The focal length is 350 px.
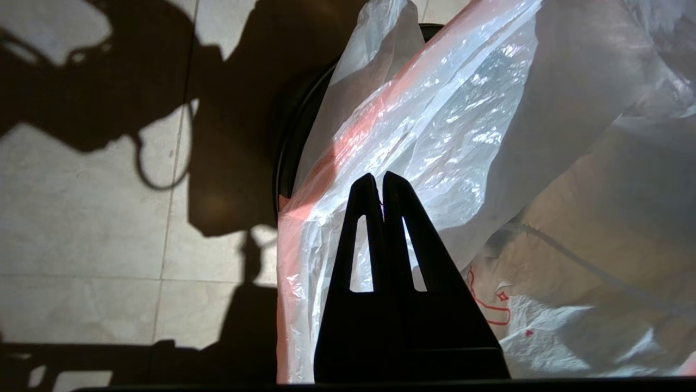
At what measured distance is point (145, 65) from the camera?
1.455ft

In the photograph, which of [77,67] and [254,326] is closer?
[77,67]

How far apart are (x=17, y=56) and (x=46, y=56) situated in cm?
2.6

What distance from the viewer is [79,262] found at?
0.492m

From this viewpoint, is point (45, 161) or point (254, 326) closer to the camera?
point (45, 161)

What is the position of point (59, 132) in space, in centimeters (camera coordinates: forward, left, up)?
(43.8, 35.6, 8.5)

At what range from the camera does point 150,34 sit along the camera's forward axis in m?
0.434

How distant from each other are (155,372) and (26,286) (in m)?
0.228

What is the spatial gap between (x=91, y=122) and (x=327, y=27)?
330 millimetres

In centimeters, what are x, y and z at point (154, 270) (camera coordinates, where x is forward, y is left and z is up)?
(52.8, 28.8, -10.3)

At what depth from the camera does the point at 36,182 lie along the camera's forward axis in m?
0.448

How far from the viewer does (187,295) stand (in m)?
0.558

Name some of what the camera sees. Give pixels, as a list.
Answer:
- small black round bin [287, 147]

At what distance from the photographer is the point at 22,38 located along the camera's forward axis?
0.399 metres

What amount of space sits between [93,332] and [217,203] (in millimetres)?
266

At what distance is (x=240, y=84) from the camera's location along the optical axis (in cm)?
48.7

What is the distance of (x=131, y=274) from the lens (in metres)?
0.519
